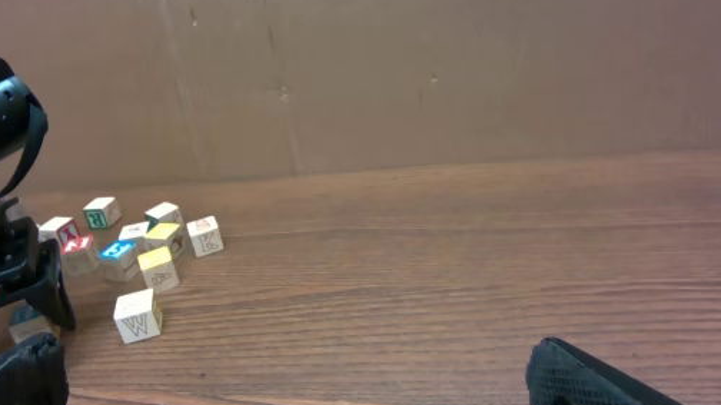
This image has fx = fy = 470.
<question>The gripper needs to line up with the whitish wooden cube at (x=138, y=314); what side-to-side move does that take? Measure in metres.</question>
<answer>left 0.141 m</answer>
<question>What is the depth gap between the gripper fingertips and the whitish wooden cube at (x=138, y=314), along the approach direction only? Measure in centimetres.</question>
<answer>~23.0 cm</answer>
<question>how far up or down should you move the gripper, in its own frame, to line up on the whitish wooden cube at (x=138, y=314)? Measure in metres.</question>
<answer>down 0.179 m</answer>
